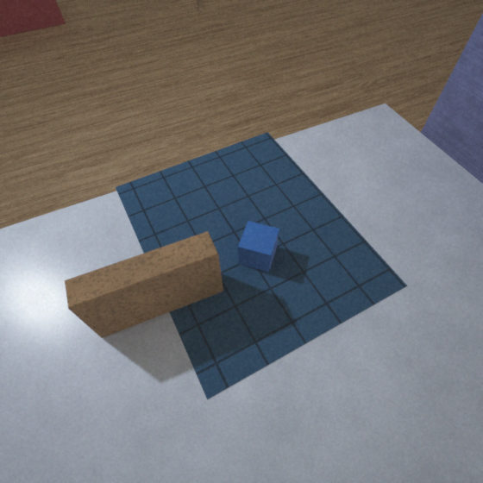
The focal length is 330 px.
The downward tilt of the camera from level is 56°.
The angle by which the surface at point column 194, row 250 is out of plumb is 90°.
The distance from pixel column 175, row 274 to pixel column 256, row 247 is 10.2 cm.
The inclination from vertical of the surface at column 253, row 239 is 90°.
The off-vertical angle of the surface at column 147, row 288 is 0°.
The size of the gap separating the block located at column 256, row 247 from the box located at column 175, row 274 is 3.1 cm.
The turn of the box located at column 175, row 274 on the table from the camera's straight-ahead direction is 68°.
